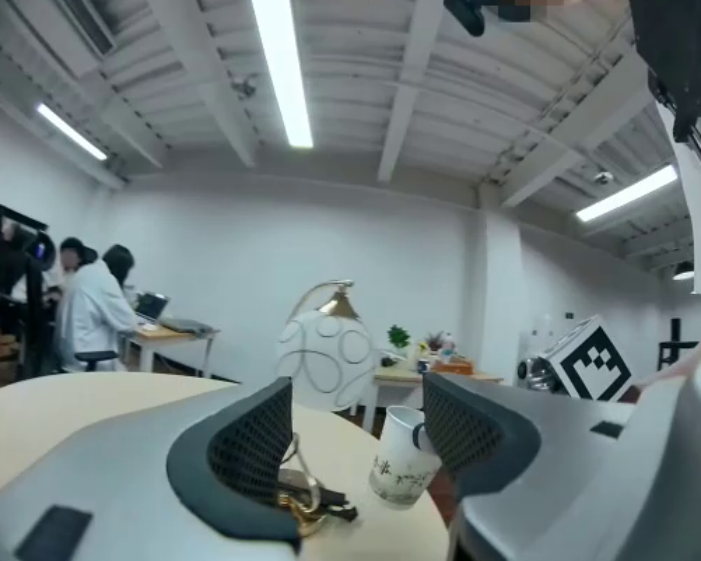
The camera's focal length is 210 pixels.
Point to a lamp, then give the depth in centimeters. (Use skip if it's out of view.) <326, 354>, 22 cm
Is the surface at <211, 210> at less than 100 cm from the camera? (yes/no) No.
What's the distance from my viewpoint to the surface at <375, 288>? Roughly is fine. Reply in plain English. Close to 239 cm.
